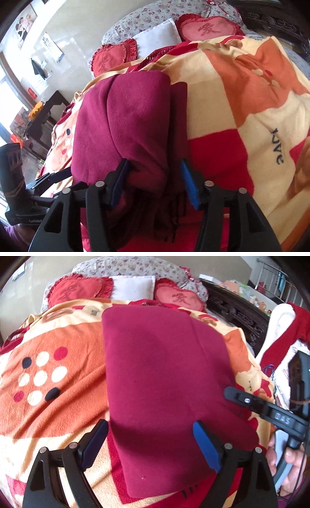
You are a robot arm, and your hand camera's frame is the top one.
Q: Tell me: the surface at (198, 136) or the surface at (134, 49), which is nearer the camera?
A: The surface at (198, 136) is closest.
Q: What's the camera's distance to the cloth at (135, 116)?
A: I'd estimate 4.9 inches.
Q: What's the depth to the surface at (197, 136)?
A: 5.6 inches or so.
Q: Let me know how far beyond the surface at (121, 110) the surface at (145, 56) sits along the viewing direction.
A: Around 17.5 inches deeper.
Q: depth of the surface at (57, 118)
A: The camera is 68.4 inches from the surface at (57, 118).
